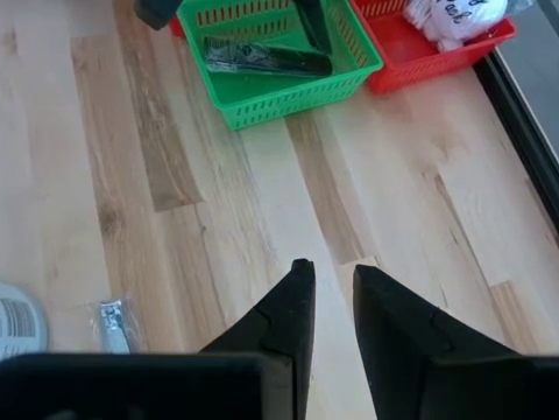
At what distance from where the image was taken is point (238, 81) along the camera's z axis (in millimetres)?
365

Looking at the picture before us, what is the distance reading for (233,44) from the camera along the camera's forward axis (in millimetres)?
357

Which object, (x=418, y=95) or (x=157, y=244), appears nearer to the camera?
(x=157, y=244)

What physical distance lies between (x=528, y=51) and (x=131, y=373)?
6.814ft

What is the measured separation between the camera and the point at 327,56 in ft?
1.240

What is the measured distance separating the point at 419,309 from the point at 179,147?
30.2cm

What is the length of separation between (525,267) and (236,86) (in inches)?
12.59

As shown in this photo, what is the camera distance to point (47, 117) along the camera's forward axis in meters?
0.337

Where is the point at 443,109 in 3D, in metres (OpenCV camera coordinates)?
(0.171, -0.106, 0.387)

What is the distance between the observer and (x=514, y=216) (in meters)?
0.354

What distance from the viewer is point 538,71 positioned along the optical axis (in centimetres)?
159.3

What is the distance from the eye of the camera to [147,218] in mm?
317

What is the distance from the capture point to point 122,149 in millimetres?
335

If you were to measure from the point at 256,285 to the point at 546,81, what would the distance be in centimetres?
184.5

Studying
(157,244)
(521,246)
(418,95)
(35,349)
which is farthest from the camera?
(418,95)

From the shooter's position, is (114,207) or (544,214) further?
(544,214)

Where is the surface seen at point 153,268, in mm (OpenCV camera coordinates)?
(-100, 47, 304)
